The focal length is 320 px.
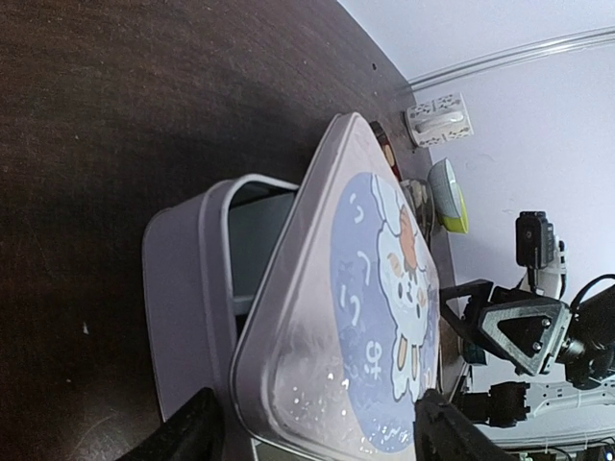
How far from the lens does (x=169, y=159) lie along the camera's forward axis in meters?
0.15

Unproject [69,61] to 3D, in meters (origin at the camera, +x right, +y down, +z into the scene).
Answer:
(-0.111, -0.080, 0.101)

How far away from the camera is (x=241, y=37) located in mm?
208

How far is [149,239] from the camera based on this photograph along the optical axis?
122mm

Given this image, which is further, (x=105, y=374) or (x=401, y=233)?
(x=401, y=233)

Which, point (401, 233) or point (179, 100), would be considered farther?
point (401, 233)

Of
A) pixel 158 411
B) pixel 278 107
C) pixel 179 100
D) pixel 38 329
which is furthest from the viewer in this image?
pixel 278 107

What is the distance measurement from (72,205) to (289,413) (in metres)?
0.11

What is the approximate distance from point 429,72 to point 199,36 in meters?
0.73

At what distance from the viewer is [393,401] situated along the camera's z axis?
5.47 inches

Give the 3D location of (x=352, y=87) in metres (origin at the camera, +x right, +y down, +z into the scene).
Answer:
(0.046, -0.193, 0.377)

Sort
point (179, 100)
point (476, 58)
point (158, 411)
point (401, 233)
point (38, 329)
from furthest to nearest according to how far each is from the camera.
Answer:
point (476, 58)
point (401, 233)
point (179, 100)
point (158, 411)
point (38, 329)

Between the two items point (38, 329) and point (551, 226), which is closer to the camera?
point (38, 329)

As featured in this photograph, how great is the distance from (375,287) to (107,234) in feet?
0.38

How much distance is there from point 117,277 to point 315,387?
0.292ft

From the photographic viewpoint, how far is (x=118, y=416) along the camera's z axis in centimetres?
9.9

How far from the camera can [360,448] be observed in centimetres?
11.1

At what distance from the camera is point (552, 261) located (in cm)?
25.0

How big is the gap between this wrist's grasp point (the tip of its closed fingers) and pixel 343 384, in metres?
0.02

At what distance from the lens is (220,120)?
179 mm

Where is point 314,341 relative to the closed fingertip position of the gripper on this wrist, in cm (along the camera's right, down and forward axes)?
(-0.2, -2.1, 0.5)

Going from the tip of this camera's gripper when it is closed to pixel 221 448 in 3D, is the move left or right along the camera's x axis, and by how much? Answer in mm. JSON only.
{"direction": "left", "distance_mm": 32}

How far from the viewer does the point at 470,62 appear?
68.3cm

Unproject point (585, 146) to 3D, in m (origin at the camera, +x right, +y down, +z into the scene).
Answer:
(0.645, -0.225, 0.565)

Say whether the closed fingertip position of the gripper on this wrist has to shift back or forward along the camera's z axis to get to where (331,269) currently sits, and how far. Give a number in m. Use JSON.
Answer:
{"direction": "forward", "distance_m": 0.019}

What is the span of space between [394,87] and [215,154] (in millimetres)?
517

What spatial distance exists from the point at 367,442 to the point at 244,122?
0.631 ft
